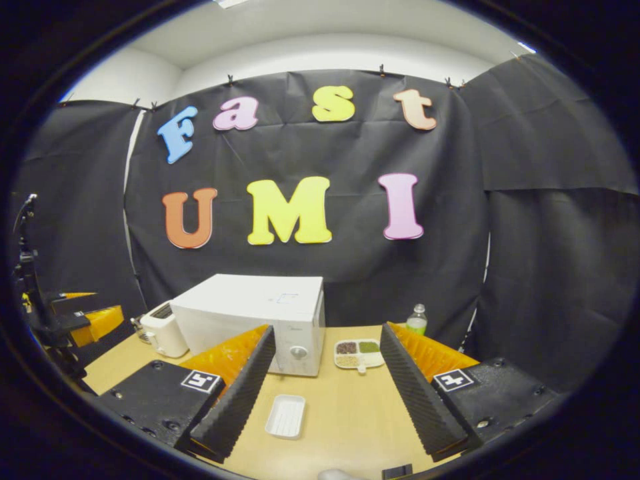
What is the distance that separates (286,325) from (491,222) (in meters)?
0.977

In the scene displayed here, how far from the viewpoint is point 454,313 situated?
33.74 inches

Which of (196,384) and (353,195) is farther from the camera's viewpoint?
(353,195)

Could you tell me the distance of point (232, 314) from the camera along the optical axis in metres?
0.449

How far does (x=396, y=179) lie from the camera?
819mm

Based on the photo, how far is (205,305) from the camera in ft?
1.589

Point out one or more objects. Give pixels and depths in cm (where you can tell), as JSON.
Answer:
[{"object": "table", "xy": [345, 427]}, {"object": "small empty white tray", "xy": [285, 415]}, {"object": "microwave", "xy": [255, 316], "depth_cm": 44.5}]

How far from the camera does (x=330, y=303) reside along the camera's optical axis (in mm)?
887

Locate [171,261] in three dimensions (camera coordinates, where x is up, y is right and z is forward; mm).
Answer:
(-104, -676, 805)

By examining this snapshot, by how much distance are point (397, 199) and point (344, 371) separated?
0.737 meters

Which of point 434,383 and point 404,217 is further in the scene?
point 404,217

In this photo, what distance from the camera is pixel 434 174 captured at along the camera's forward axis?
790mm

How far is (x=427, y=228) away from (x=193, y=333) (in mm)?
955

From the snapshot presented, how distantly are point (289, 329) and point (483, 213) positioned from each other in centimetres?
96.4

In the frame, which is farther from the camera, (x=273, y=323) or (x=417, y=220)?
(x=417, y=220)

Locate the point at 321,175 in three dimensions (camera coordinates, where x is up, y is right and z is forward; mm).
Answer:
(306, 4, 866)

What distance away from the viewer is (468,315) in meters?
0.856

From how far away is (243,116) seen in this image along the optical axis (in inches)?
31.61
